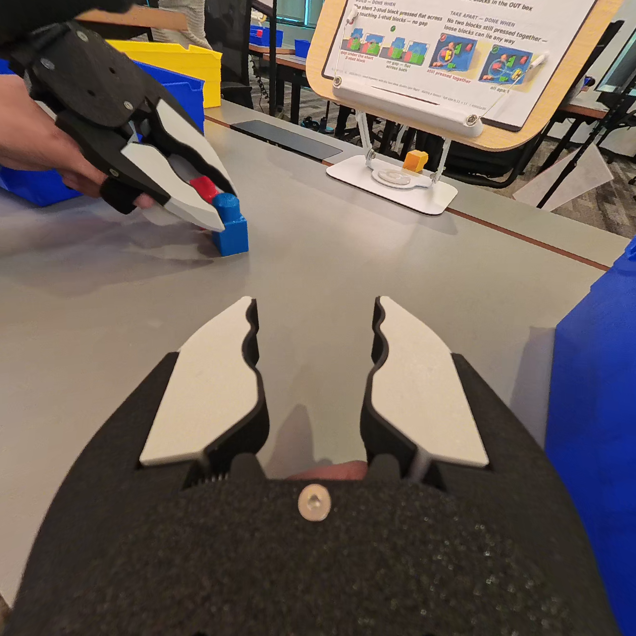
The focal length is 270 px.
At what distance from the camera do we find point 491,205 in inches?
19.81

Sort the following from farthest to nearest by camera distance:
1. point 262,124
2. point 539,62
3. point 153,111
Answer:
point 262,124 > point 539,62 > point 153,111

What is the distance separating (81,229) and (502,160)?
1.892 m

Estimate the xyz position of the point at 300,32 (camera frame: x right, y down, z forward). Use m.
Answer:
(-0.311, -5.197, 4.859)

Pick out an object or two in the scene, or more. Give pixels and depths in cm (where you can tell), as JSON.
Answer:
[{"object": "grey table", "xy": [344, 275], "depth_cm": 30.3}, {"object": "red plastic block", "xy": [203, 187]}]

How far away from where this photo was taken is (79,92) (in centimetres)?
17.3

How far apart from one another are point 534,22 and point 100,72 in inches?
17.35

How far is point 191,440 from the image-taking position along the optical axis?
0.064 m

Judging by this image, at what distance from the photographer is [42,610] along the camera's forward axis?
0.132 ft

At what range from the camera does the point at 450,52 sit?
1.090 ft

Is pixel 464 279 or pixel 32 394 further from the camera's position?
pixel 464 279

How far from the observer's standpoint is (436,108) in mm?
334

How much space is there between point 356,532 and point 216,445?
0.117 feet

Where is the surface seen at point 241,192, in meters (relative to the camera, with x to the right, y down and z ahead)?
(-0.116, -0.190, 0.403)

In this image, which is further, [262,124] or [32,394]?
[262,124]

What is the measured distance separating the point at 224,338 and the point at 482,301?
12.01 inches

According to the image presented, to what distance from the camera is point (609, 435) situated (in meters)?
0.143

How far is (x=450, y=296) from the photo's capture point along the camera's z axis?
0.304 meters
